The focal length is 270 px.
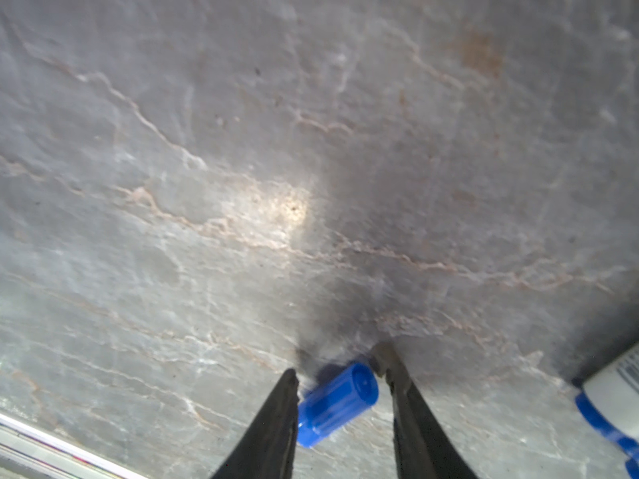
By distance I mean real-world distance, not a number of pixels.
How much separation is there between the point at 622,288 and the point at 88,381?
203 millimetres

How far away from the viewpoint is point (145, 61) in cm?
6.5

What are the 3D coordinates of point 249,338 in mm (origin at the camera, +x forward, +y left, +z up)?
(100, 24, -33)

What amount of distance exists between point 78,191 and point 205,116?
49 millimetres

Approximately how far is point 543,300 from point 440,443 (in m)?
0.045

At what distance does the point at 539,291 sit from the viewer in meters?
0.068

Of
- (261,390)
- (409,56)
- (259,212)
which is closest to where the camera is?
(409,56)

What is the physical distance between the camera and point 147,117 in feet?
0.233

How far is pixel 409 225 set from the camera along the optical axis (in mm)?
68

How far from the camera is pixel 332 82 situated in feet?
0.189

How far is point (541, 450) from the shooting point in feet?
0.317

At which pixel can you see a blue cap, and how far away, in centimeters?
(336, 404), 9.1 centimeters

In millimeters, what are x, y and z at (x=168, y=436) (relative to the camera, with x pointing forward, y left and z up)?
(147, 75, -93)

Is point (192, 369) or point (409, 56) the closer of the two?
point (409, 56)

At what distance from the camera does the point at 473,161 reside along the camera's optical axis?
0.058 meters

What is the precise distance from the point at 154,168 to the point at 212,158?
0.69 inches

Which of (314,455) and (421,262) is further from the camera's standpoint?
(314,455)

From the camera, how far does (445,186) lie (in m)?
0.062
